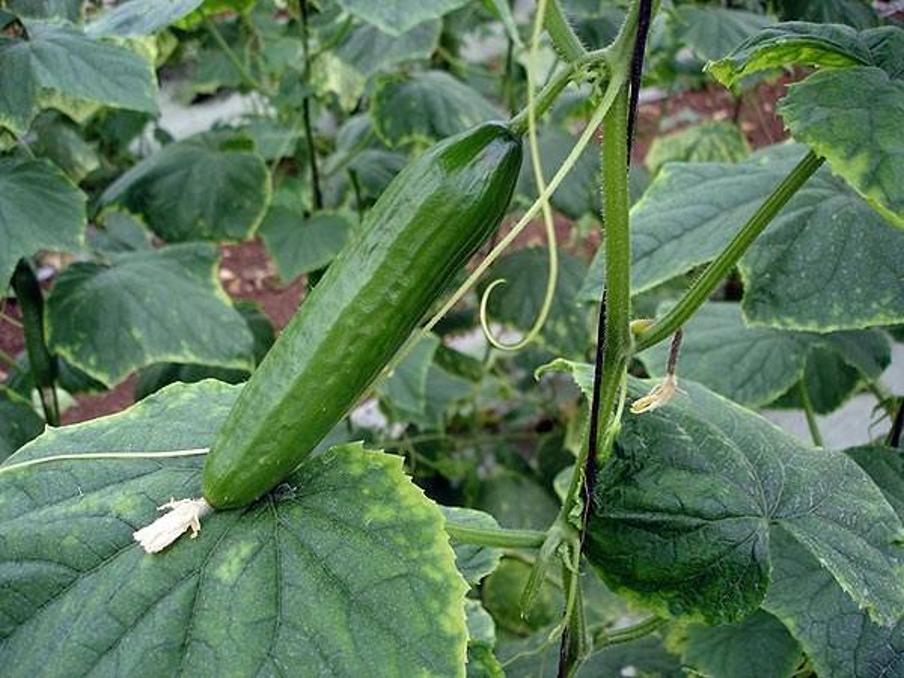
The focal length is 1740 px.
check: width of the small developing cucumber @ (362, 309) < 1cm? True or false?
False

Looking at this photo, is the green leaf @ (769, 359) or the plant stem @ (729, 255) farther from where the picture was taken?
The green leaf

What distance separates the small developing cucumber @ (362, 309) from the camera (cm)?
Approx. 52cm

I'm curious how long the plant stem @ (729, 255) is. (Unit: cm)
Approx. 8cm

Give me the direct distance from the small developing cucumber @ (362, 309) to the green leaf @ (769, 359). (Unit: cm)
Approx. 37cm

